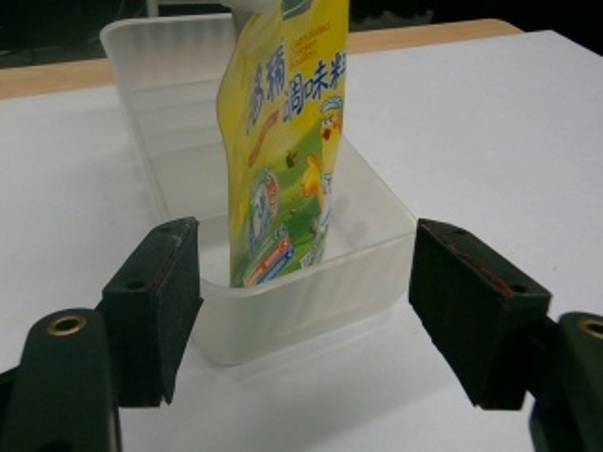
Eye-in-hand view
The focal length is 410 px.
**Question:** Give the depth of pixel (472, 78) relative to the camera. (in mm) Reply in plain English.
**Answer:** The depth is 500 mm.

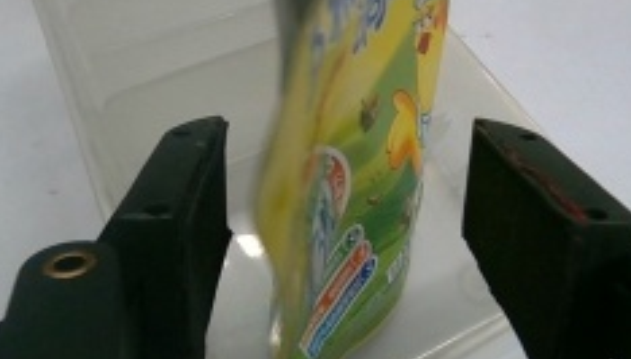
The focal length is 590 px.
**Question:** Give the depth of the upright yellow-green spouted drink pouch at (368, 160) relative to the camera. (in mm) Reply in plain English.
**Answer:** The depth is 156 mm.

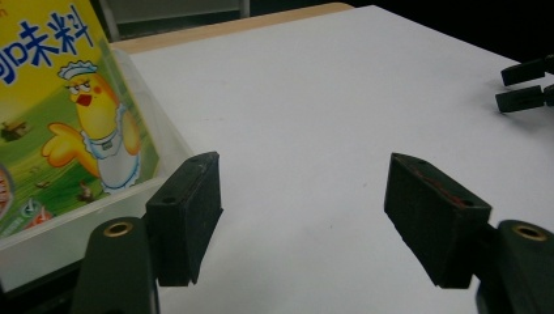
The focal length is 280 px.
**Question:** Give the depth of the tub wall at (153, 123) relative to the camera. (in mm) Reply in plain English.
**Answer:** The depth is 224 mm.

